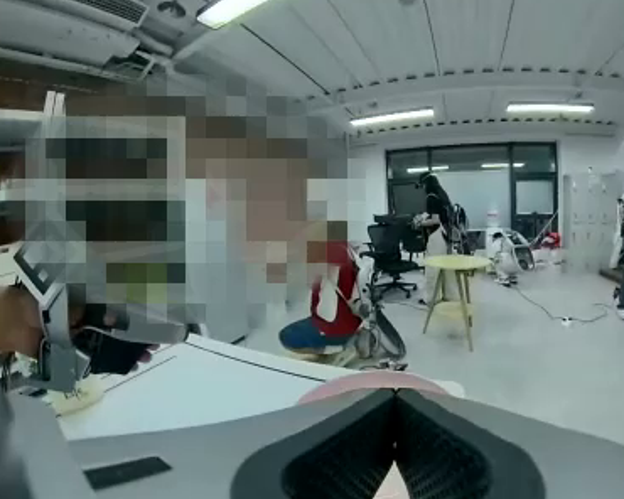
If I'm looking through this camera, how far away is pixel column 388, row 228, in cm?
375.5 cm.

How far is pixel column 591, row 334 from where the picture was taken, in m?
The depth is 1.276 m.

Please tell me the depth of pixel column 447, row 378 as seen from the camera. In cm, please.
About 142.0 cm.

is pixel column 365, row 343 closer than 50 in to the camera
nope

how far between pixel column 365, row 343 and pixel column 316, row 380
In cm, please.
Roughly 150.9 cm.

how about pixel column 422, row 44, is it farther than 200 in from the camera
nope

